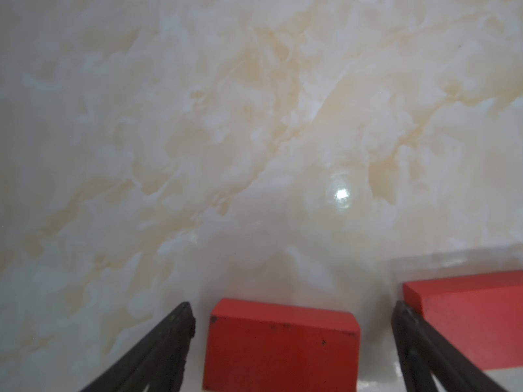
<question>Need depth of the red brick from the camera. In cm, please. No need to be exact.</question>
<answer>9</answer>
